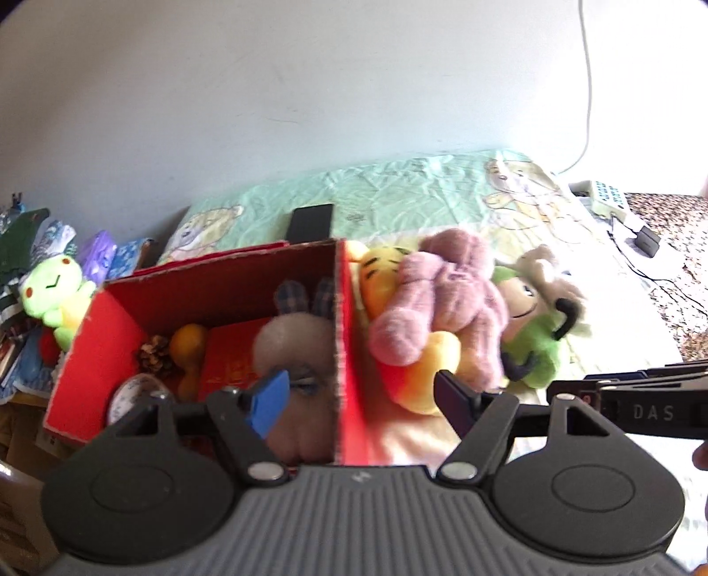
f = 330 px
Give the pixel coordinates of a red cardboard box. (345, 354)
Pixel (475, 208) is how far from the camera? Around 49.6 centimeters
